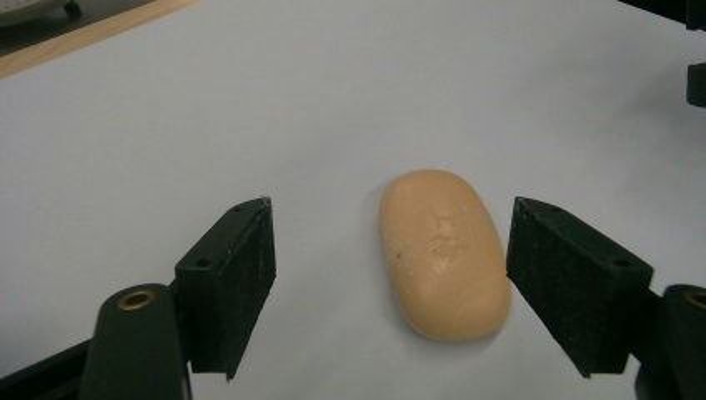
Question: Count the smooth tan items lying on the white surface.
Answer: There is one smooth tan item on the white surface.

Question: I want to know how far the soap bar at (442, 250) is from the camera.
Answer: I'd estimate 6.6 inches.

Question: How long is the soap bar at (442, 250) at its longest point?
Answer: Probably 3.5 inches.

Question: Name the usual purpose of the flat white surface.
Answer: Setting things on

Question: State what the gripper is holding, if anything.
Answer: The gripper is not holding anything, as its jaws are open.

Question: What's the grasp width for the soap bar at (442, 250)?
Answer: Maybe 2.2 inches.

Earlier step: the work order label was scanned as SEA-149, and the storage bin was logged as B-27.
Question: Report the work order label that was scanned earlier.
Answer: The work order label scanned earlier was SEA-149.

